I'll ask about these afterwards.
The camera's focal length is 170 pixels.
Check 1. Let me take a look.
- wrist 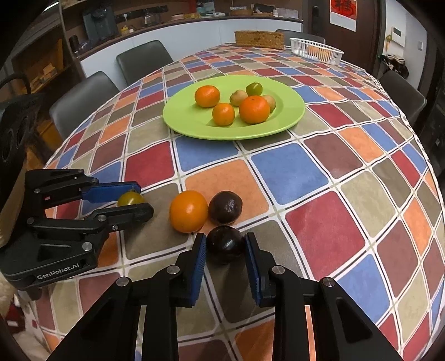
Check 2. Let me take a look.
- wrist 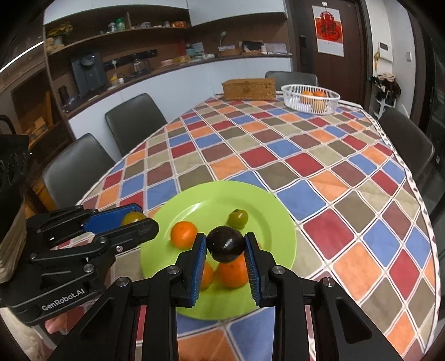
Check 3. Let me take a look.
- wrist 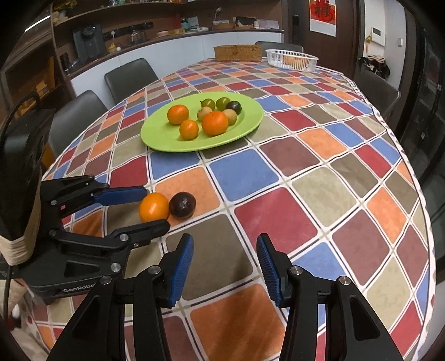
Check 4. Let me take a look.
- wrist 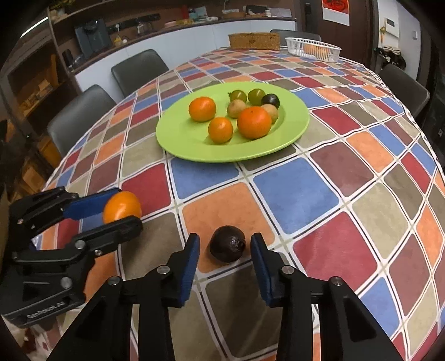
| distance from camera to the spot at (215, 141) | 19.4 cm |
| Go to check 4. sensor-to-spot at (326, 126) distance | 20.4 cm |
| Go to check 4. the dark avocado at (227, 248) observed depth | 11.4 cm |
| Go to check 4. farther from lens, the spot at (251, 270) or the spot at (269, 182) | the spot at (269, 182) |
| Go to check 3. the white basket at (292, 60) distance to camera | 52.7 cm |
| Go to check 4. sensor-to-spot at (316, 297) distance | 6.2 cm |
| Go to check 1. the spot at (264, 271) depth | 7.5 cm |
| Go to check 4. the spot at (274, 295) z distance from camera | 6.4 cm |
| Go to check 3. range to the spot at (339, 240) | 14.2 cm |
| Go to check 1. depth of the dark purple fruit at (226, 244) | 10.7 cm |
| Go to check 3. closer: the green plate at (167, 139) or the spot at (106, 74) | the green plate at (167, 139) |
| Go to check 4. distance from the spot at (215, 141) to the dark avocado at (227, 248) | 12.7 cm |
